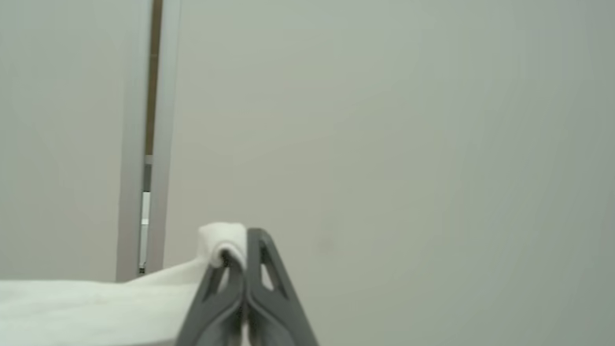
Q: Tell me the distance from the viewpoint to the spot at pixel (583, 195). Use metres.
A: 0.697 metres.
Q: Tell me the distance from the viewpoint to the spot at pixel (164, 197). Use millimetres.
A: 620 millimetres.
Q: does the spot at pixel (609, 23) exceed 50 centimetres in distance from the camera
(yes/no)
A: Yes.
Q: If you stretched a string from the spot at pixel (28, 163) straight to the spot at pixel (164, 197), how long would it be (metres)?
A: 0.246 metres.
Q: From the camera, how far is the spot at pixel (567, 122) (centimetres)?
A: 69.9 centimetres.
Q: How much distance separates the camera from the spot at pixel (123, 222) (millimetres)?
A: 613 millimetres.
